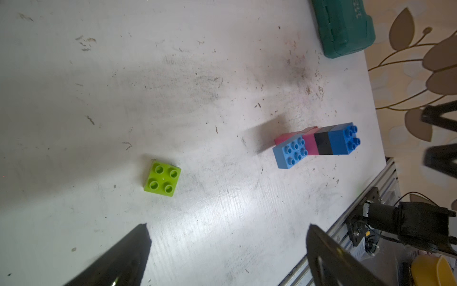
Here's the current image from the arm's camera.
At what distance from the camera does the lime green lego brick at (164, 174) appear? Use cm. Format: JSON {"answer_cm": 17.9}
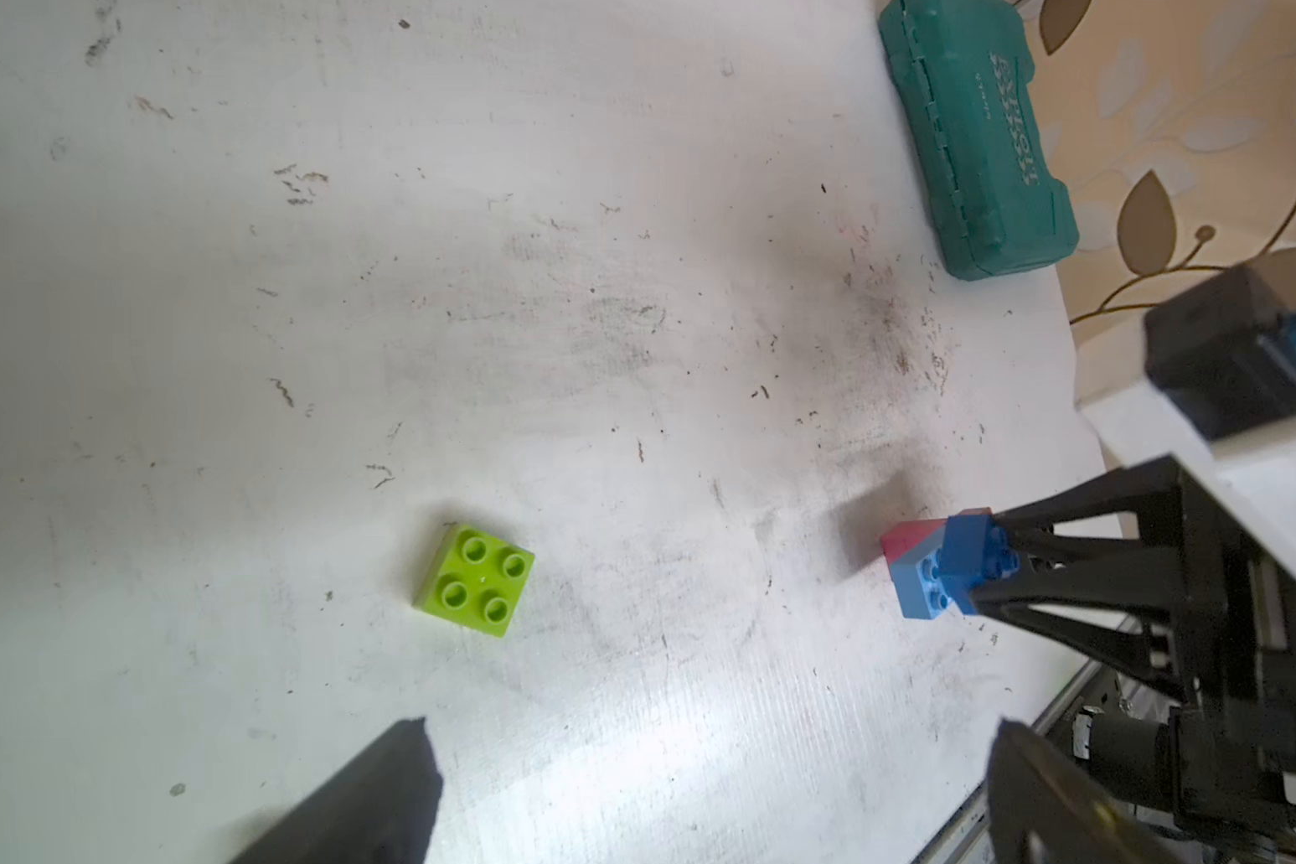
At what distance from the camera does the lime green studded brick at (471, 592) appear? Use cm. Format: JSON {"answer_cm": 20.8}
